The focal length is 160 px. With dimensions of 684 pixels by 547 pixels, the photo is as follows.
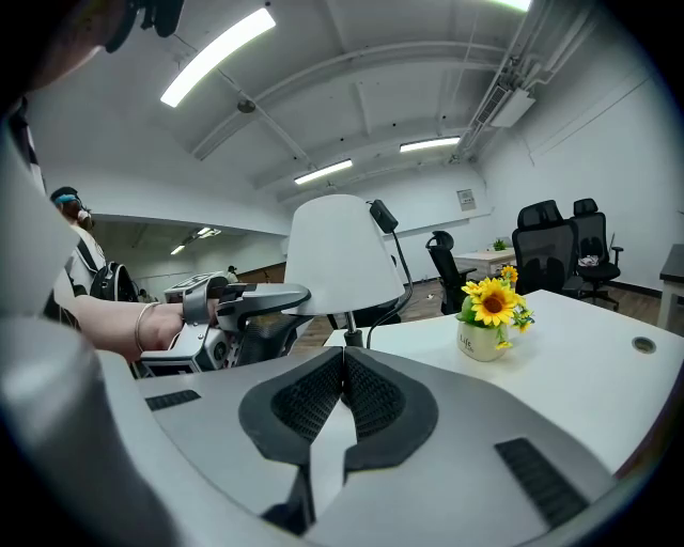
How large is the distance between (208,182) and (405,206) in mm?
4262

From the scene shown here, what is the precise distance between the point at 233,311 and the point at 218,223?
3377mm

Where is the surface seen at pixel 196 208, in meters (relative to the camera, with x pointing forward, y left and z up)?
(2.095, 2.493, 1.032)

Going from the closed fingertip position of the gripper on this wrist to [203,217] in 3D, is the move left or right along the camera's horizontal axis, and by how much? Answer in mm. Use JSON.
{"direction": "left", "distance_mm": 2432}

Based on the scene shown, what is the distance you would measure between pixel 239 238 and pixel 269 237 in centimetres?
105.2

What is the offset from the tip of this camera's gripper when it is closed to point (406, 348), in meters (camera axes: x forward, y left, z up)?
(0.310, -0.186, -0.171)

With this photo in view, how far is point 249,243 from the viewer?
14.436ft

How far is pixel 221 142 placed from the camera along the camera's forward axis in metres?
1.85

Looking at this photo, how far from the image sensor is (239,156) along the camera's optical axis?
2484 mm

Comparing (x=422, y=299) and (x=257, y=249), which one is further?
(x=257, y=249)

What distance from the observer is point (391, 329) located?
558 mm

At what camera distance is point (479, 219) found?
324.9 centimetres

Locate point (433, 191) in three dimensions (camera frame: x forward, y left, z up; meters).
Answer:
(3.473, -2.203, 1.917)

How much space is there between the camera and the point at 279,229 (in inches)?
167.27

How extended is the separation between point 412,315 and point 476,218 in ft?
10.35

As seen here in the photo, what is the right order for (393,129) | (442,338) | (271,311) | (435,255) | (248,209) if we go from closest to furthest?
1. (271,311)
2. (442,338)
3. (435,255)
4. (393,129)
5. (248,209)

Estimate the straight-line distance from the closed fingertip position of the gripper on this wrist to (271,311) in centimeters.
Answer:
10.1

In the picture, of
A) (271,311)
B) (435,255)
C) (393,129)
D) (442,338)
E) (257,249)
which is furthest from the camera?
(257,249)

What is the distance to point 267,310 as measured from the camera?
173 mm

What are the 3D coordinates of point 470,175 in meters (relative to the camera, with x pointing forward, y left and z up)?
(3.114, -3.182, 2.357)

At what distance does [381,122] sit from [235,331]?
362.9 cm

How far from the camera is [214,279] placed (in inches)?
6.66

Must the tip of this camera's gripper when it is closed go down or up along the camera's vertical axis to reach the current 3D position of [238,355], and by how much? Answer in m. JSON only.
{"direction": "down", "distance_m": 0.045}

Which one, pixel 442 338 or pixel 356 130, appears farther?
pixel 356 130

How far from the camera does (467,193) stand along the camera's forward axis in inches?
127.28

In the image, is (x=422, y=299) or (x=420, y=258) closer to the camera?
(x=422, y=299)

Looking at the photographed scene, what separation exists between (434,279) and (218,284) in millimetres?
4336
